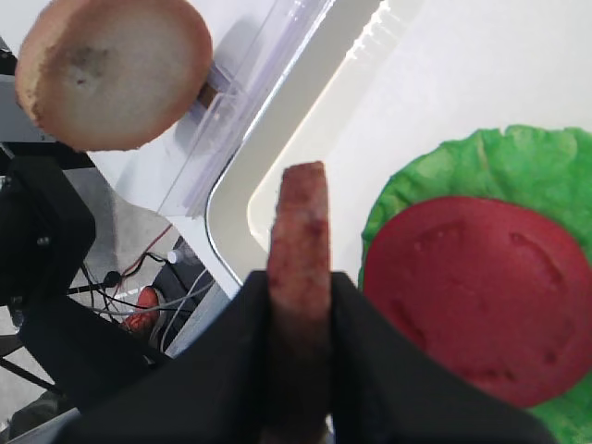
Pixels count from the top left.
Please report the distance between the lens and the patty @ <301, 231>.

About 10.4 centimetres from the camera.

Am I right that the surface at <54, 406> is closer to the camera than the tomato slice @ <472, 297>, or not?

no

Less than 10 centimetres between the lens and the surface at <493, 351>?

no

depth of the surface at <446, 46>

It's 19.5 centimetres away.

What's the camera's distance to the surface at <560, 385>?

Its depth is about 15.5 centimetres.

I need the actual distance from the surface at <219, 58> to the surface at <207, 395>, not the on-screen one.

They're about 23.4 centimetres apart.

